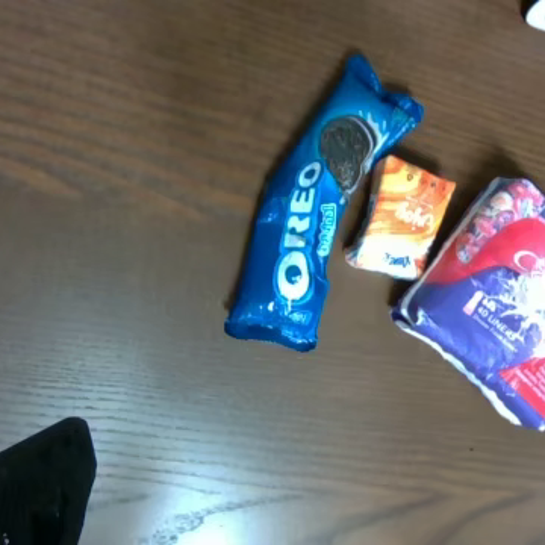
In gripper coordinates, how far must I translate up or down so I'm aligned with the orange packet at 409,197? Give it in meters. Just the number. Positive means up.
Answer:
-0.023
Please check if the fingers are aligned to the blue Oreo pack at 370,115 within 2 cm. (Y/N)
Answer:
N
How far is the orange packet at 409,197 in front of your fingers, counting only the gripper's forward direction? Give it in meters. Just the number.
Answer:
0.234
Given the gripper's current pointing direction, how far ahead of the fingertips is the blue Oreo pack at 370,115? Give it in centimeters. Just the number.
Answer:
24.8
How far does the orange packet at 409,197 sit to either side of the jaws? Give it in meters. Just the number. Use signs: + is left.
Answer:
-0.054
